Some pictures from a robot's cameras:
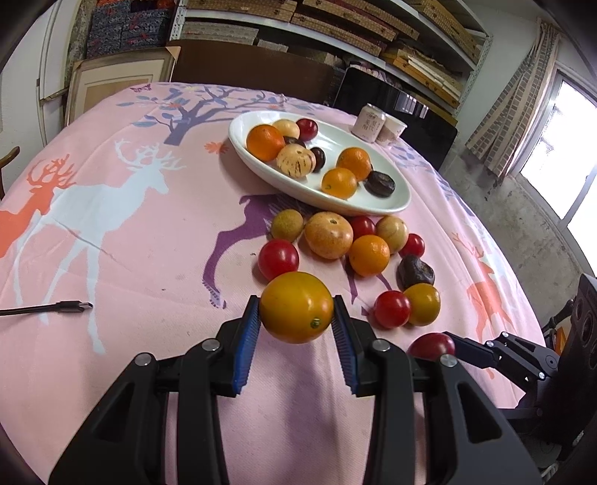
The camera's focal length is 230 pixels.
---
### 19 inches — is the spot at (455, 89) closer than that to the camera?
no

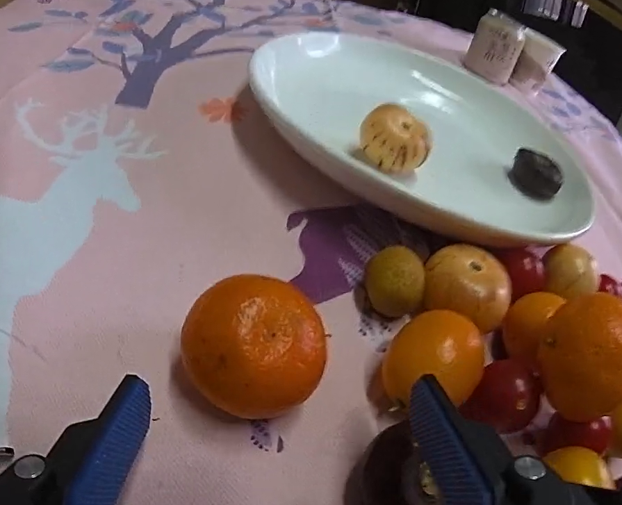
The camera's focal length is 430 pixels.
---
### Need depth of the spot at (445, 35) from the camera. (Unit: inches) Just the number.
24.1

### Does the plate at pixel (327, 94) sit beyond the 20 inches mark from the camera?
no

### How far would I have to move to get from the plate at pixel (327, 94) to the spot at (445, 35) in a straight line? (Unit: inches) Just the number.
17.6

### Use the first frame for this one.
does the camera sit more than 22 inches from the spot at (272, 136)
no

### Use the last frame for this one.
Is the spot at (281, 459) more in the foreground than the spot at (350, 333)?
yes

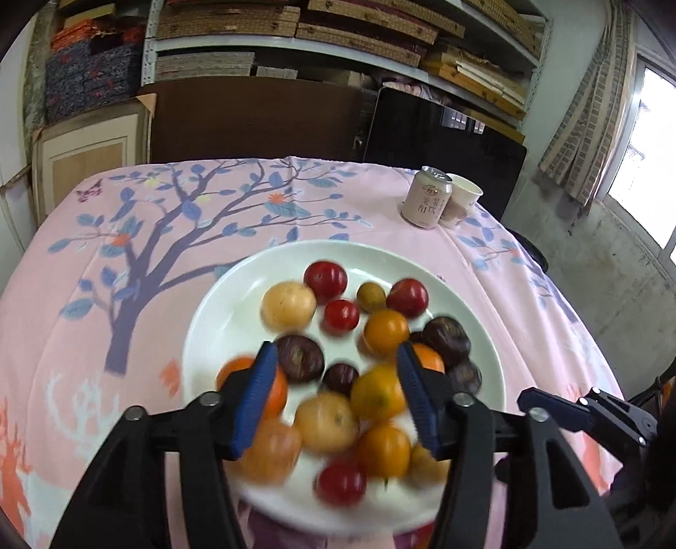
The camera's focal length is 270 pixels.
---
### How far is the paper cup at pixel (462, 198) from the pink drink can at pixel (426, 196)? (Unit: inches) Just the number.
3.0

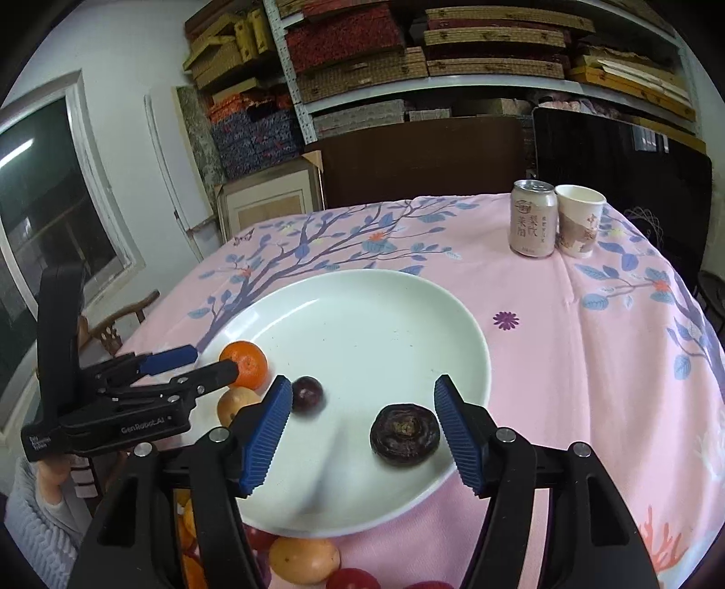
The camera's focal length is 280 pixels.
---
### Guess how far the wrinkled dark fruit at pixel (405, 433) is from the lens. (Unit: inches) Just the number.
6.0

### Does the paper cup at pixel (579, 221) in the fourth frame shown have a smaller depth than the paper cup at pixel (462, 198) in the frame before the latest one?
yes

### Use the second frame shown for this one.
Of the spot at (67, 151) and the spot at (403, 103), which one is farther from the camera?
spot at (403, 103)

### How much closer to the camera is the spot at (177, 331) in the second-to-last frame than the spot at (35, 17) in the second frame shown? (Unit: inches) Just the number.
6.1

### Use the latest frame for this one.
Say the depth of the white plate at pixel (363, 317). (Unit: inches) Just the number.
11.0

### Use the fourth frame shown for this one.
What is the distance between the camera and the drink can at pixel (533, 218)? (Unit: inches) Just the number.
10.8

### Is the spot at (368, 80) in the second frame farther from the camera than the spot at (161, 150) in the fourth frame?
no

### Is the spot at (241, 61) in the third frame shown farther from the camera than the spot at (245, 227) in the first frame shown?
yes

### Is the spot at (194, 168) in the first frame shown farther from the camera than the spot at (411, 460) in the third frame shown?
yes

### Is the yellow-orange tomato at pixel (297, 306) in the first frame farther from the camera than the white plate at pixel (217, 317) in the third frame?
no

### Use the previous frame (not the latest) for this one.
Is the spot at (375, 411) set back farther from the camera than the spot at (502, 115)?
no

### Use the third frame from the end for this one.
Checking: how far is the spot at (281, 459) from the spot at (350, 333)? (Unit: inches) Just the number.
2.4

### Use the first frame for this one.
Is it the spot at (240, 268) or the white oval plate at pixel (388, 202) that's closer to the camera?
spot at (240, 268)

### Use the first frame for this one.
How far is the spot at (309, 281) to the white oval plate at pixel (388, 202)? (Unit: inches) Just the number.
8.8

